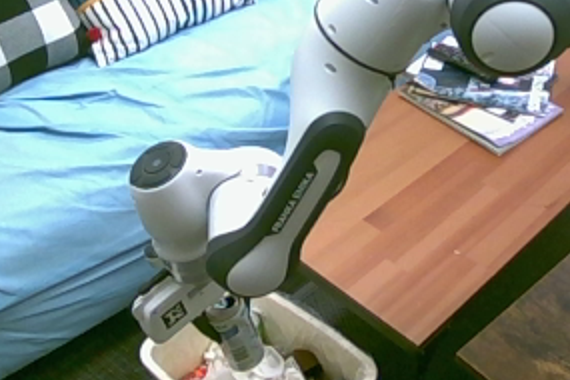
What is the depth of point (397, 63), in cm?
78.6
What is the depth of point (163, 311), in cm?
97.1
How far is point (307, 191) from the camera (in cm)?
80.3
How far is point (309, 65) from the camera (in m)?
0.787
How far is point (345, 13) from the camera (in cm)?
75.8
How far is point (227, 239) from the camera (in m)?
0.837
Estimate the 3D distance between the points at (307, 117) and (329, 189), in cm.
8.1
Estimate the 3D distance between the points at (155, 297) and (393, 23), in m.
0.470
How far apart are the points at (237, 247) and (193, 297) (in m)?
0.215
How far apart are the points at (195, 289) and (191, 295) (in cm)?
0.9
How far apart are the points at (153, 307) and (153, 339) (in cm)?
5.4
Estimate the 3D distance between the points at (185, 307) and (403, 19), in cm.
49.3
